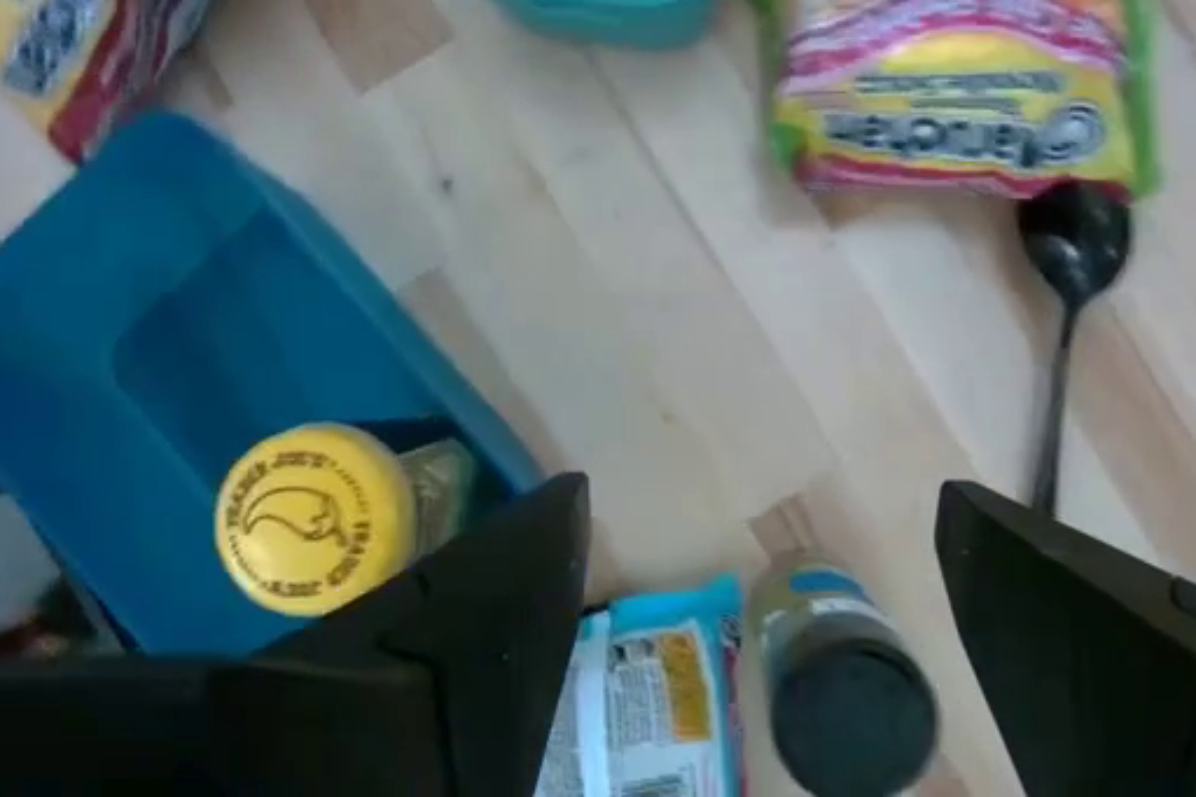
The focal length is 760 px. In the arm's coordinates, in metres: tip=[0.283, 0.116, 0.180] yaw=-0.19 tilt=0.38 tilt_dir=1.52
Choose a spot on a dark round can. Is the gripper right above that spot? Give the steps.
Dark round can: pixel (853, 716)
Going straight down, the gripper lands at: (752, 437)
Gap right in the picture ≈ 0.025 m
Gap up in the picture ≈ -0.066 m
Picture right, in the arm's axes = (cos(yaw), sin(yaw)) = (cos(-0.19), sin(-0.19)) = (0.982, -0.189)
Picture up, in the arm's axes = (-sin(yaw), cos(yaw)) = (0.189, 0.982)
Move = gap right × picture right + gap up × picture up = 0.025 × (0.982, -0.189) + (-0.066) × (0.189, 0.982) = (0.012, -0.070) m
Goal = tip + move = (0.283, 0.116) + (0.012, -0.070) = (0.295, 0.046) m
Length of the move = √(0.012² + (-0.070)²) = 0.071 m
Lined up (within 0.02 m)? 0.071 ≥ 0.02, so no
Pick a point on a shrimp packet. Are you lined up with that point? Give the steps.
Shrimp packet: pixel (958, 61)
Going straight down, the gripper lands at: (752, 437)
Gap right in the picture ≈ 0.069 m
Gap up in the picture ≈ 0.129 m
Picture right, in the arm's axes = (cos(yaw), sin(yaw)) = (cos(-0.19), sin(-0.19)) = (0.982, -0.189)
Picture up, in the arm's axes = (-sin(yaw), cos(yaw)) = (0.189, 0.982)
Move = gap right × picture right + gap up × picture up = 0.069 × (0.982, -0.189) + 0.129 × (0.189, 0.982) = (0.092, 0.114) m
Goal = tip + move = (0.283, 0.116) + (0.092, 0.114) = (0.375, 0.230) m
Length of the move = √(0.092² + 0.114²) = 0.146 m
Lined up (within 0.02 m)? 0.146 ≥ 0.02, so no
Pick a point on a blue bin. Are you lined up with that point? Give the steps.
Blue bin: pixel (160, 316)
Going straight down, the gripper lands at: (752, 437)
Gap right in the picture ≈ -0.241 m
Gap up in the picture ≈ 0.047 m
Picture right, in the arm's axes = (cos(yaw), sin(yaw)) = (cos(-0.19), sin(-0.19)) = (0.982, -0.189)
Picture up, in the arm's axes = (-sin(yaw), cos(yaw)) = (0.189, 0.982)
Move = gap right × picture right + gap up × picture up = -0.241 × (0.982, -0.189) + 0.047 × (0.189, 0.982) = (-0.228, 0.092) m
Goal = tip + move = (0.283, 0.116) + (-0.228, 0.092) = (0.055, 0.208) m
Length of the move = √((-0.228)² + 0.092²) = 0.246 m
Lined up (within 0.02 m)? 0.246 ≥ 0.02, so no
